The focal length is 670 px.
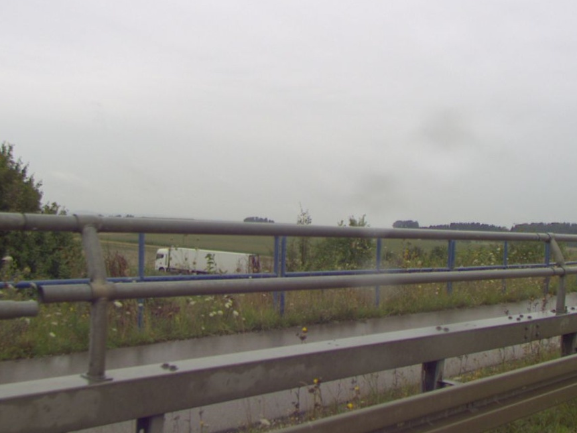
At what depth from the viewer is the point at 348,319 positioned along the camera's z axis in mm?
8661

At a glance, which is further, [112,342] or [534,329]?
[112,342]

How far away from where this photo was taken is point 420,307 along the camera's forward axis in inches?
402

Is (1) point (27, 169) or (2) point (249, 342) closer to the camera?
(2) point (249, 342)

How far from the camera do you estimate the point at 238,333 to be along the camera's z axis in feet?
24.4

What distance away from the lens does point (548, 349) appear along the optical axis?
21.5 feet

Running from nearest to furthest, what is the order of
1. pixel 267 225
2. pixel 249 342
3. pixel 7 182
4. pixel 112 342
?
1. pixel 112 342
2. pixel 249 342
3. pixel 267 225
4. pixel 7 182

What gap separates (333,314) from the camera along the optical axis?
28.2 feet

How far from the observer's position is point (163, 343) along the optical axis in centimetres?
665

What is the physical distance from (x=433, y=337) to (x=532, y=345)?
4.86 feet

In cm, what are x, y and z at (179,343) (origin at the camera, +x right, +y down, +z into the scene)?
(-110, 124, 665)

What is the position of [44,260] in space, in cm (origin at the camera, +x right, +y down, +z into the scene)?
(-859, 149, 2291)

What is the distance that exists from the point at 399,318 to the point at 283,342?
3.26m

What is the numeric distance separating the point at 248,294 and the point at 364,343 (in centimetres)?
227

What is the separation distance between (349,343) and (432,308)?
143 inches

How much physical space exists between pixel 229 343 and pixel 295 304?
1850mm

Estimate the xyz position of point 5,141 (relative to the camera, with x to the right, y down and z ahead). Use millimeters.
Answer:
(-11533, -2944, 26501)

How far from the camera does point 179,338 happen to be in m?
6.92

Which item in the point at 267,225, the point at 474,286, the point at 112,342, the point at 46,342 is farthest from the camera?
the point at 474,286

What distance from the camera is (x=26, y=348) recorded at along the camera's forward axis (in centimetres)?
582

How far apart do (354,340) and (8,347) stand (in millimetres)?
3471

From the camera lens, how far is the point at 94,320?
7.17 metres

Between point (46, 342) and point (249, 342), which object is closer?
point (46, 342)
